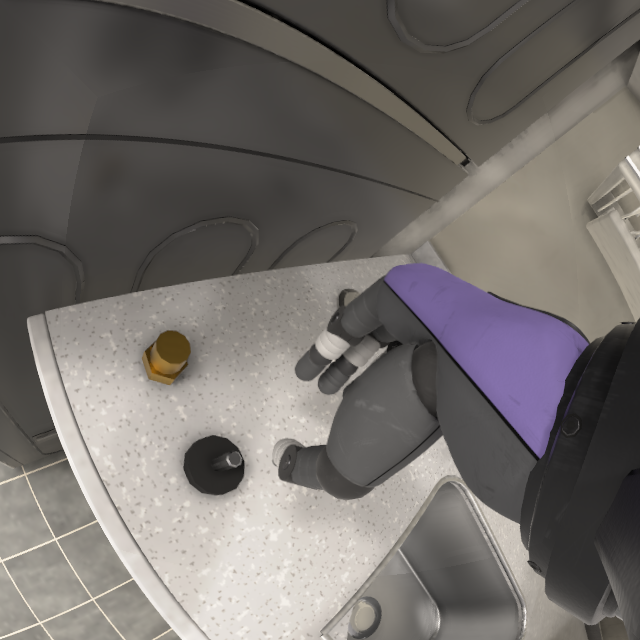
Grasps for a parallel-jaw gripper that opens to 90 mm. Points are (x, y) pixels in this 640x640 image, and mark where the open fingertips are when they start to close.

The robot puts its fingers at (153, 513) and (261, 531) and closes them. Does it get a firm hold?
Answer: No

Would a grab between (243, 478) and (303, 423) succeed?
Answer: No

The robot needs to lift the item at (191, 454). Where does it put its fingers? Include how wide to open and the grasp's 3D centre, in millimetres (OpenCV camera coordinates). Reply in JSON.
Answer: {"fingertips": [[199, 421], [233, 508]], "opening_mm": 61, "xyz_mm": [-67, 94, 190]}

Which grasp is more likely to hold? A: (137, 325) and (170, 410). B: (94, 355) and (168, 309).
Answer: A

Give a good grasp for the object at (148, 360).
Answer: [[132, 342], [195, 383]]

